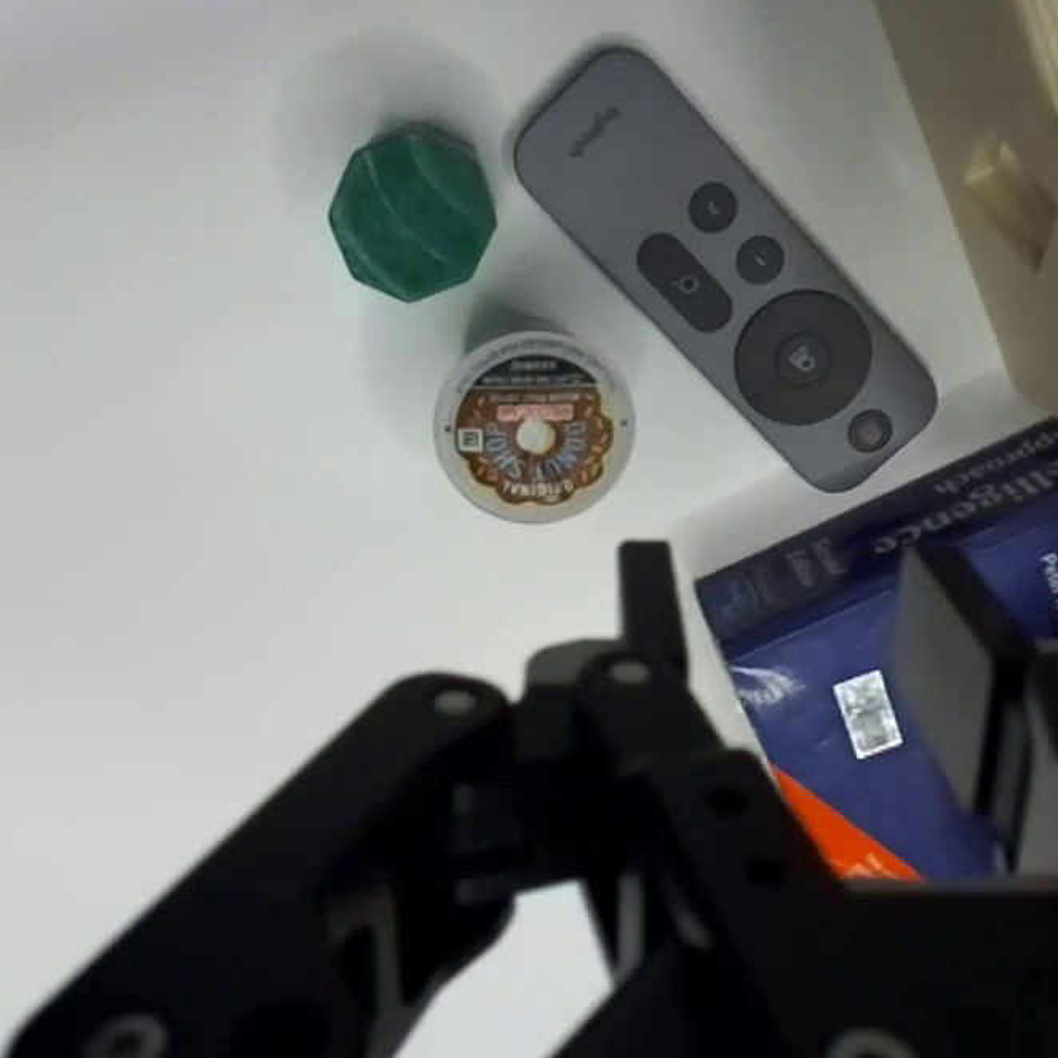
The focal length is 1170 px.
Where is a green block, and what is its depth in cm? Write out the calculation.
Pixel: (414, 210)
Opposite edges: (379, 134), (445, 292)
Size in pixels = √((445 - 379)² + (292 - 134)²) = 171 px
Actual size ≈ 3.9 cm
Distance from the camera = focal length × actual size / size in pixels = 1170 × 3.9 / 171 = 26.7 cm
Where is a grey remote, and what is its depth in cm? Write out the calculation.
Pixel: (683, 163)
Opposite edges: (555, 86), (890, 456)
Size in pixels = √((890 - 555)² + (456 - 86)²) = 499 px
Actual size ≈ 14.1 cm
Distance from the camera = focal length × actual size / size in pixels = 1170 × 14.1 / 499 = 33.1 cm
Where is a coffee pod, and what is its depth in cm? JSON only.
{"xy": [534, 427], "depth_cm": 29.1}
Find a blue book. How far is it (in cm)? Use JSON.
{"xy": [867, 625], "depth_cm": 31.8}
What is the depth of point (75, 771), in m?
0.371
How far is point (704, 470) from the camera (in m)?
0.348
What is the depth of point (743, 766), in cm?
10.1
